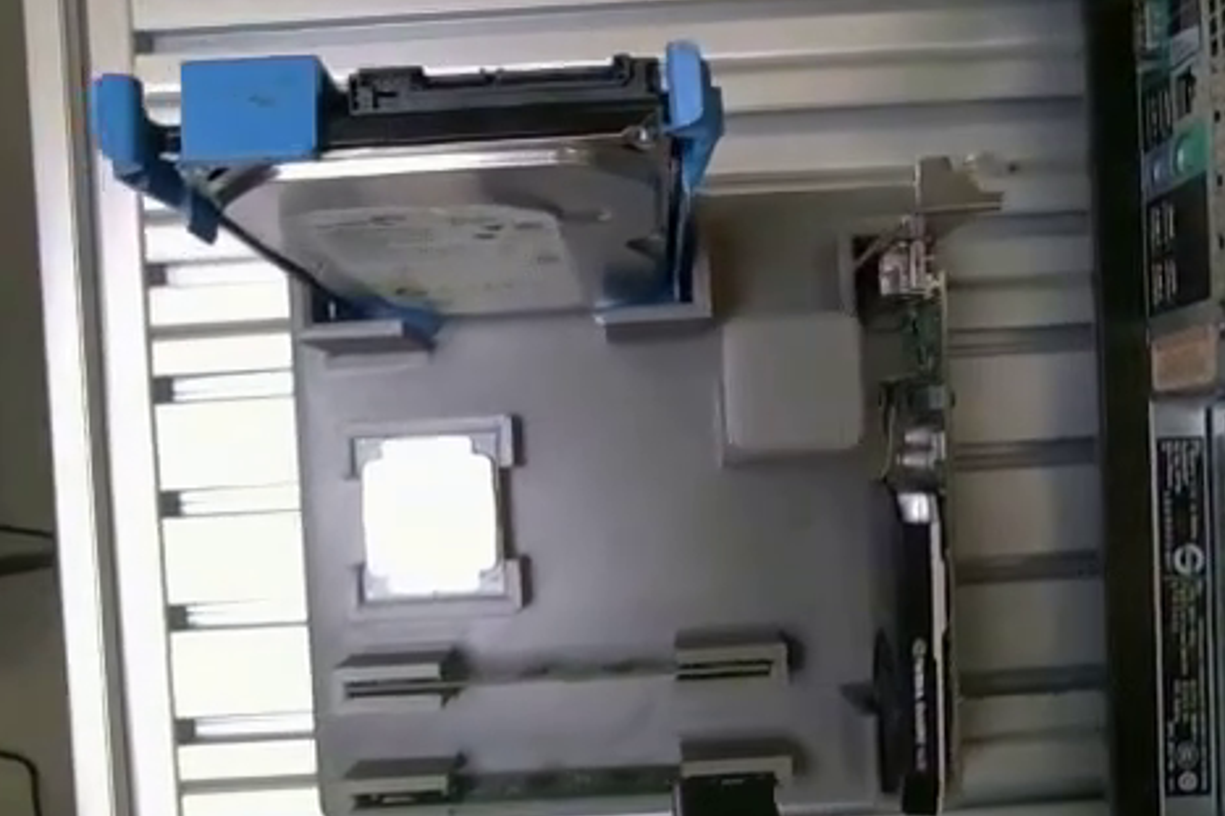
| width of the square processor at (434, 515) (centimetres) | 4.8 |
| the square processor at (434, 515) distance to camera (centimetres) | 33.4 |
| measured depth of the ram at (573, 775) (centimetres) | 34.7 |
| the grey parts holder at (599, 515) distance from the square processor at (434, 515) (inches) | 2.1 |
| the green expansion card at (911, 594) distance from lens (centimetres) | 27.7 |
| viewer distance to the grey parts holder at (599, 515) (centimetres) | 34.7 |
